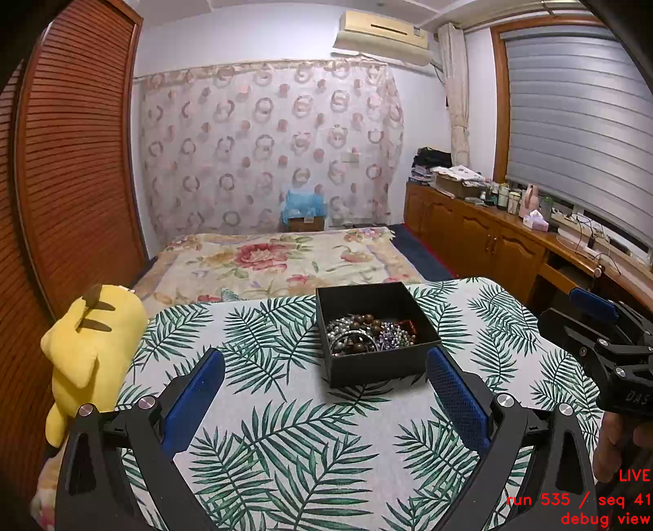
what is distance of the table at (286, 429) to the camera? The distance from the camera to the table at (286, 429) comes out to 218mm.
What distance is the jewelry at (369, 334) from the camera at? The jewelry at (369, 334) appears at a camera distance of 304mm.
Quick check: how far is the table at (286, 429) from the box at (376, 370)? From the table at (286, 429) to the box at (376, 370) it is 115mm.
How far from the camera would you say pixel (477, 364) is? Pixel (477, 364) sits 284mm from the camera.
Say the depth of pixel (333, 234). The estimated depth of pixel (333, 234) from the camera is 1456mm.
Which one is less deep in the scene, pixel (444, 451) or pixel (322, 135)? Comparing pixel (444, 451) with pixel (322, 135), the nearer to the camera is pixel (444, 451).
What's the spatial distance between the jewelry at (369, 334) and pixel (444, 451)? Taking depth into account, the jewelry at (369, 334) and pixel (444, 451) are 169mm apart.
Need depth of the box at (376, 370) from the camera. In camera coordinates, the box at (376, 370) has a depth of 257mm.
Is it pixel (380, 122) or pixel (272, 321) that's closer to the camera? Comparing how far pixel (380, 122) and pixel (272, 321) are from the camera, the nearer is pixel (272, 321).
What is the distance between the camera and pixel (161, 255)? Pixel (161, 255) sits 1137mm from the camera.
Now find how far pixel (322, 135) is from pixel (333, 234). The distance from pixel (333, 234) to pixel (322, 135) is 1023mm.
